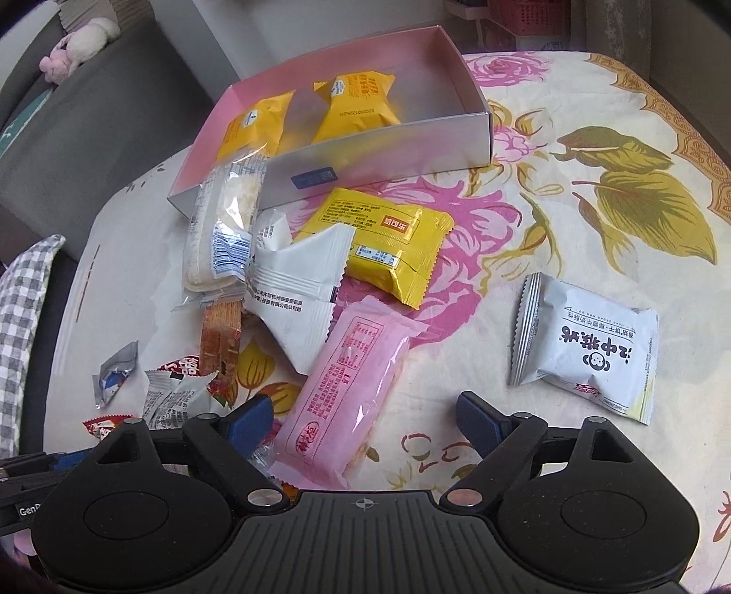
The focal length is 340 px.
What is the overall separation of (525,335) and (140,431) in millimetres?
164

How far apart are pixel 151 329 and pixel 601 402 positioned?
1.032ft

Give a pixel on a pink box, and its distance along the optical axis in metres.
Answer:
(389,151), 0.205 metres

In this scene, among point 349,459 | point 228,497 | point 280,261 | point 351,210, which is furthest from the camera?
point 351,210

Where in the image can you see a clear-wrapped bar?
[219,238]

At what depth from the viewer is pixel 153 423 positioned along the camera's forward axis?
0.131m

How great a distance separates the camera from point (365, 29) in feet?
2.781

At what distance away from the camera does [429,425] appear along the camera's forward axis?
0.157m

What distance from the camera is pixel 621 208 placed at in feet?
0.567

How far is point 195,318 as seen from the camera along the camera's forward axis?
0.765ft

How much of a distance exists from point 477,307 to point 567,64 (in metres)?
0.333

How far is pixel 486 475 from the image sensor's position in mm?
64

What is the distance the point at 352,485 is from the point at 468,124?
0.216 metres

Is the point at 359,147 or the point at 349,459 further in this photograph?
the point at 359,147

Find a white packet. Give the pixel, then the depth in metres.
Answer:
[590, 347], 0.136 metres

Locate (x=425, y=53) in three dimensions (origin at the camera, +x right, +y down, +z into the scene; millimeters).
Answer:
(64, -281, 281)

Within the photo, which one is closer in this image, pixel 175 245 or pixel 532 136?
pixel 532 136

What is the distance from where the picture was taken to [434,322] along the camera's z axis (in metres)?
0.178

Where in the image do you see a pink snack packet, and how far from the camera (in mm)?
[352,379], 149 mm

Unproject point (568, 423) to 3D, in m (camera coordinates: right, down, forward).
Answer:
(0.097, 0.051, 0.138)

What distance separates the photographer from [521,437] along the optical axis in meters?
0.079
